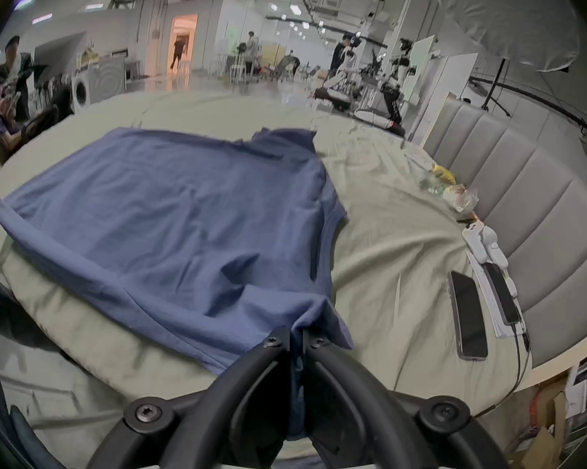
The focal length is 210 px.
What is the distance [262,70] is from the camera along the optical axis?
16.217 feet

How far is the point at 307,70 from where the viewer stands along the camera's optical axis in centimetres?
496.0

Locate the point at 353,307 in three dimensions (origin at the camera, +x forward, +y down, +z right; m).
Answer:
(0.227, 0.085, 0.070)

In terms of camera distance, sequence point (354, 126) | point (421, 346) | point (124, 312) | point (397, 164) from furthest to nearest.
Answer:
point (354, 126), point (397, 164), point (421, 346), point (124, 312)

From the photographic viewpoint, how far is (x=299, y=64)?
15.907ft

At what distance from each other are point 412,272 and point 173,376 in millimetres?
336

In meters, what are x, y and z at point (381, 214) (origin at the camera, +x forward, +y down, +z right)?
(0.374, -0.039, 0.170)

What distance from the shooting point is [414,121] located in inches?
109.54

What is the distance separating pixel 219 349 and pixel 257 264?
105 mm

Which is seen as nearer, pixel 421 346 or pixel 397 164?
pixel 421 346

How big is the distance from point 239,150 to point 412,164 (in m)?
0.593

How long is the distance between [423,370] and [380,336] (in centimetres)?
7.7

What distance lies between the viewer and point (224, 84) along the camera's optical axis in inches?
150.72

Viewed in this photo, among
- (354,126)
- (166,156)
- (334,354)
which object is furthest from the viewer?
(354,126)

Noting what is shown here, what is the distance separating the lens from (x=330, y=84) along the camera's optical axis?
322.7 cm

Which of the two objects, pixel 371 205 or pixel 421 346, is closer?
pixel 421 346

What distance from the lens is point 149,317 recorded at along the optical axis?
0.153 metres

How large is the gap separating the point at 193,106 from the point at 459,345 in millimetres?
1011

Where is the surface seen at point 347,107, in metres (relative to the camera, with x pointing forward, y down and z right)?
(3.361, -2.424, 1.001)

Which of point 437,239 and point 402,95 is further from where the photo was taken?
point 402,95

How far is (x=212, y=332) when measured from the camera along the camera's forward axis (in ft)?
0.514

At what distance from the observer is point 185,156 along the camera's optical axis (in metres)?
0.371

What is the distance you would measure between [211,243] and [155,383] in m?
0.172
